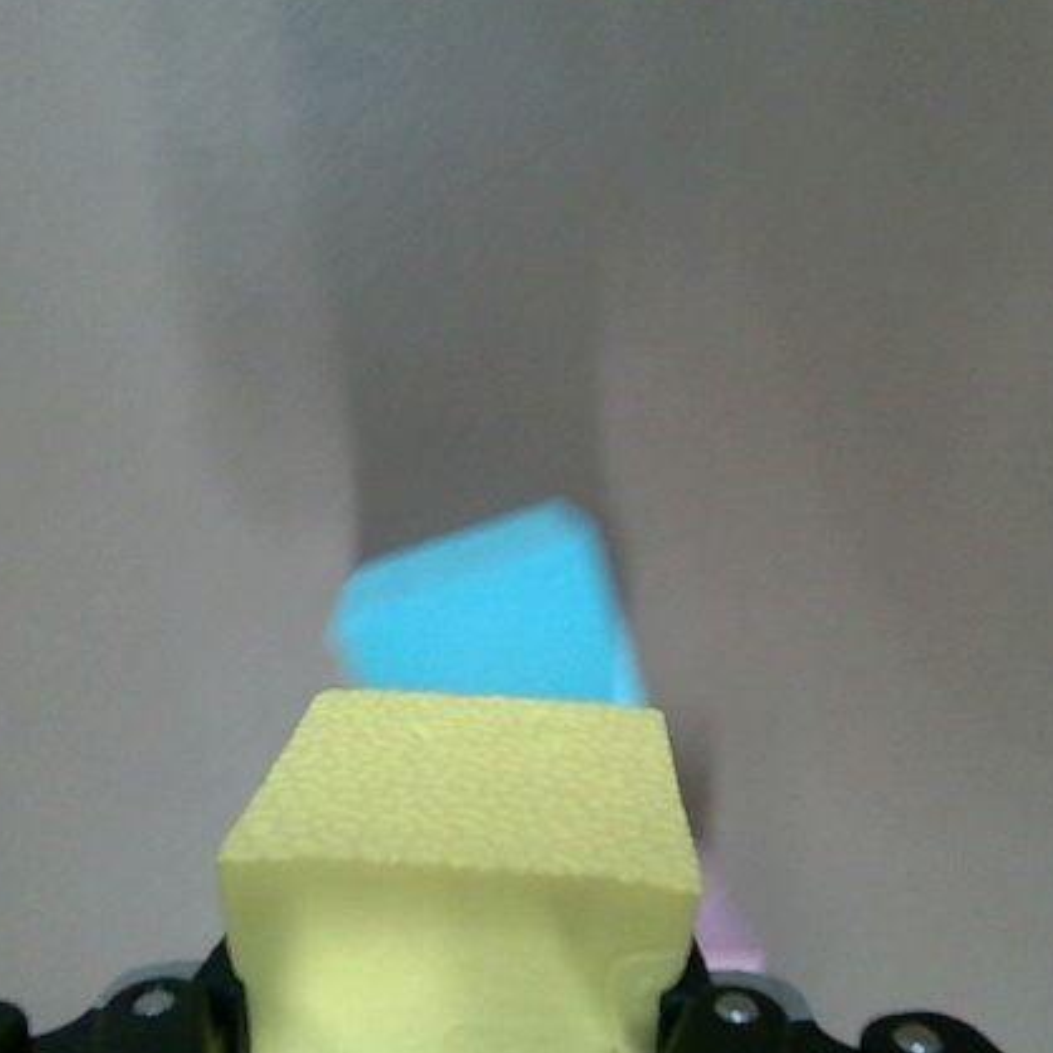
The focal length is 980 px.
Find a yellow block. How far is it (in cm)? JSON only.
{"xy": [459, 877], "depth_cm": 11.9}
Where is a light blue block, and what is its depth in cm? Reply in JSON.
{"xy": [492, 608], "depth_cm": 21.4}
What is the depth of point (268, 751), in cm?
27.5
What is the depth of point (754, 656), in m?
0.286
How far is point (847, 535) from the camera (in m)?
0.282
